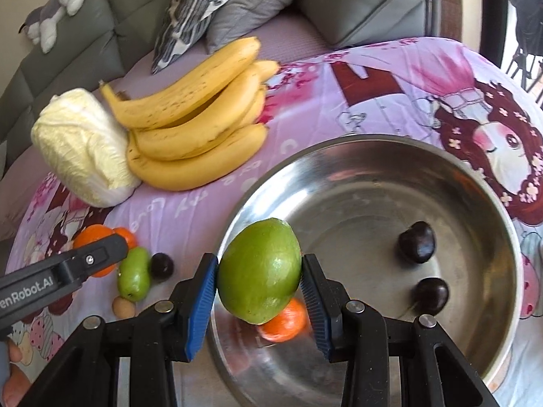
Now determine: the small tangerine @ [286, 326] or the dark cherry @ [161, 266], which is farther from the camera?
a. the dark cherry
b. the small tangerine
a
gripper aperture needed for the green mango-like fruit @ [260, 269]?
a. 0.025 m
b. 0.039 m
b
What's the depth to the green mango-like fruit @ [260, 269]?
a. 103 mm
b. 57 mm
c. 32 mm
a
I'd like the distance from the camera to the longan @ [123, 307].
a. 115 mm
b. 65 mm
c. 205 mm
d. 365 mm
c
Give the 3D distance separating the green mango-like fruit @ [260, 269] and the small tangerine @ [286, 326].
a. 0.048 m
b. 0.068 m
b
